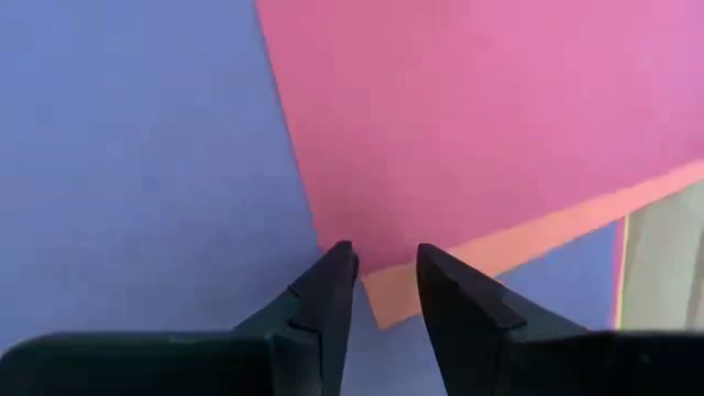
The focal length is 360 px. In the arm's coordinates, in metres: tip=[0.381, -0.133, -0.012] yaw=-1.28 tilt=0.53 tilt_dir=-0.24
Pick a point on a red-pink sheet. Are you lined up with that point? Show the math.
Red-pink sheet: pixel (482, 110)
Spot straight below the gripper: (375, 261)
Offset right in the picture ≈ 0.039 m
Offset up in the picture ≈ 0.053 m
Picture right, in the arm's axes = (cos(yaw), sin(yaw)) = (cos(-1.28), sin(-1.28)) = (0.287, -0.958)
Picture up, in the arm's axes = (-sin(yaw), cos(yaw)) = (0.958, 0.287)
Move = offset right · picture right + offset up · picture up = 0.039 · (0.287, -0.958) + 0.053 · (0.958, 0.287) = (0.062, -0.022) m
New position = tip + move = (0.381, -0.133) + (0.062, -0.022) = (0.443, -0.155) m
Length of the move = √(0.062² + (-0.022)²) = 0.066 m
Lined up (within 0.02 m)? 0.066 ≥ 0.02, so no
